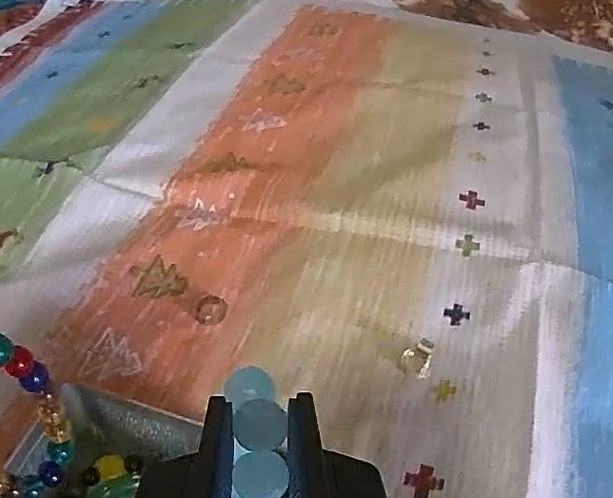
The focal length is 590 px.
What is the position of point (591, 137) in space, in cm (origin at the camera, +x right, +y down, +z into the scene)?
(27.0, -10.7, 50.1)

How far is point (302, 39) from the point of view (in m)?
0.627

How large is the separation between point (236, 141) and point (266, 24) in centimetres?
24.4

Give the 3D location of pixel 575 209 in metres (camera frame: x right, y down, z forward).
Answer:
(0.209, -0.033, 0.421)

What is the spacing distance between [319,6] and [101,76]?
0.955ft

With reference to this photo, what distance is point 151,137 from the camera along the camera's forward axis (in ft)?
1.599

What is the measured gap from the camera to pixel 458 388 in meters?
0.310

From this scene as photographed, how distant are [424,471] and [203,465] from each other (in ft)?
0.691

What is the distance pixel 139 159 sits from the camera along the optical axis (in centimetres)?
46.4

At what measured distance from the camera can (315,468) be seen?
92 millimetres

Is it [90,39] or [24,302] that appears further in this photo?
[90,39]

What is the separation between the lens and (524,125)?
0.507 meters

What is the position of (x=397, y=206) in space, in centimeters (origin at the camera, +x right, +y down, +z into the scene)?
(6.6, -3.1, 42.0)

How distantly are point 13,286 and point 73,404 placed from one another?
6.23 inches

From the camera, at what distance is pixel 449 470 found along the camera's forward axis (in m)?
0.272

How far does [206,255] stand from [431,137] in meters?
0.224

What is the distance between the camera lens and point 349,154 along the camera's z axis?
0.470 meters

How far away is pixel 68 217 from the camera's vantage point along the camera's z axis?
0.410 m

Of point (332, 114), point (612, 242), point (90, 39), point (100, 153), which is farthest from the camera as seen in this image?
point (90, 39)

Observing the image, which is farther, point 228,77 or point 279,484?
point 228,77

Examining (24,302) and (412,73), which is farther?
(412,73)

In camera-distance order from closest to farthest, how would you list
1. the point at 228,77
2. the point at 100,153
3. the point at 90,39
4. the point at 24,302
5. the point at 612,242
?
the point at 24,302 → the point at 612,242 → the point at 100,153 → the point at 228,77 → the point at 90,39

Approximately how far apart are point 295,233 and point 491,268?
135 mm
